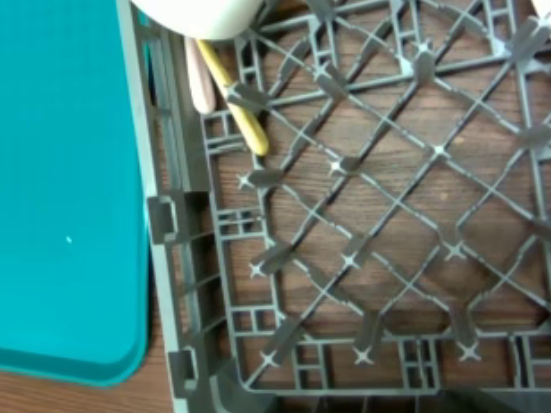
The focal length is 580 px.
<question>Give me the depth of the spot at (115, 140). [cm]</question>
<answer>45.6 centimeters, roughly.</answer>
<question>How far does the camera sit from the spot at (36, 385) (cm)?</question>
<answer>The depth is 48.7 centimeters.</answer>
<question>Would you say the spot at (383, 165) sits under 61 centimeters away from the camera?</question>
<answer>yep</answer>
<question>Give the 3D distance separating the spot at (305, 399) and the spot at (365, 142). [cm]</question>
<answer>The distance is about 18.4 centimeters.</answer>
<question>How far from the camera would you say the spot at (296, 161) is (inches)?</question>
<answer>About 16.5 inches.</answer>
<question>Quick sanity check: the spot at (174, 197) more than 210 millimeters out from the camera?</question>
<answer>yep</answer>
